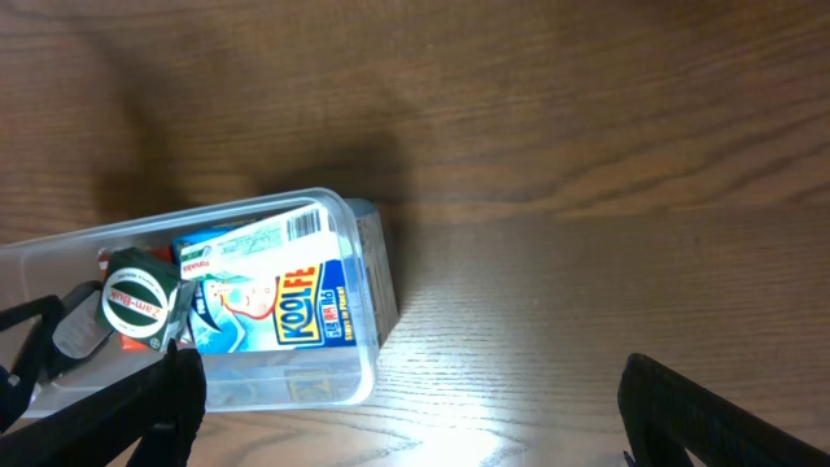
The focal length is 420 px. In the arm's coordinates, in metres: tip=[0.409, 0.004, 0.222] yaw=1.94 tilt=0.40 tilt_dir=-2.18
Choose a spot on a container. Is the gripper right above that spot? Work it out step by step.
Container: pixel (306, 378)
Going straight down, the gripper lands at: (482, 248)
Gap right in the picture: about -0.126 m
Gap up in the picture: about -0.097 m
Picture right, in the arm's axes = (cos(yaw), sin(yaw)) = (cos(1.94), sin(1.94)) = (-0.361, 0.933)
Picture up, in the arm's axes = (-sin(yaw), cos(yaw)) = (-0.933, -0.361)
Move = gap right * picture right + gap up * picture up = -0.126 * (-0.361, 0.933) + (-0.097) * (-0.933, -0.361) = (0.136, -0.083) m
New position = tip + move = (0.409, 0.004) + (0.136, -0.083) = (0.545, -0.079) m
Distance to move = sqrt(0.136^2 + (-0.083)^2) = 0.159 m
Lined up (within 0.02 m)? 0.159 >= 0.02, so no
